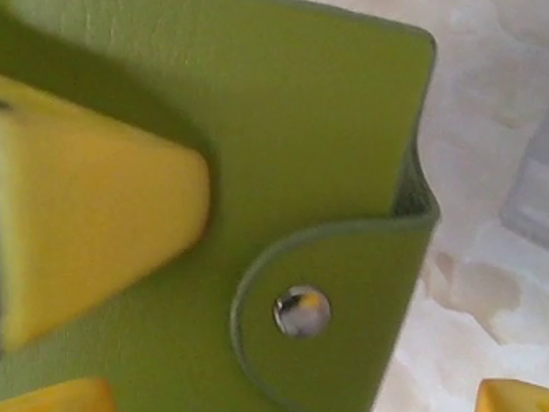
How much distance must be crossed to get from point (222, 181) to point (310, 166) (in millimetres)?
15

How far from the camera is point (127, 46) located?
10.5 centimetres

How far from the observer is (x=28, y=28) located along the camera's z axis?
10.5cm

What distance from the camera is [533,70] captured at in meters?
0.29

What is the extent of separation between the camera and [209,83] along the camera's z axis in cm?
10.7

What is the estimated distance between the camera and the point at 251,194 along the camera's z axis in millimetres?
113

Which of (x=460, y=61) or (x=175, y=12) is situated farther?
(x=460, y=61)

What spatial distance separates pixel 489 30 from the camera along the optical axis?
299mm

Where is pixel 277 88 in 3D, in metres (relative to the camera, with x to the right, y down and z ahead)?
(0.001, -0.020, 0.107)

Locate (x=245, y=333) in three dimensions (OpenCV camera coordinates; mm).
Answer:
(-5, 23, 117)

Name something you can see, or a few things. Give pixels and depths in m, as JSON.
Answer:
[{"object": "holder", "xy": [227, 131], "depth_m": 0.109}]

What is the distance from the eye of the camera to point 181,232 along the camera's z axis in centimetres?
10.9

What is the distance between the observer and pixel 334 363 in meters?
0.12

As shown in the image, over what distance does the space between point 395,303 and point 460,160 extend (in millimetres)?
184

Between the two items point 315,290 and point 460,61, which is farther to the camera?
point 460,61

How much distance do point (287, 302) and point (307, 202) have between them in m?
0.02

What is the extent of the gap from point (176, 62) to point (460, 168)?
207 millimetres

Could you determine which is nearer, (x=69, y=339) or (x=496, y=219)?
(x=69, y=339)
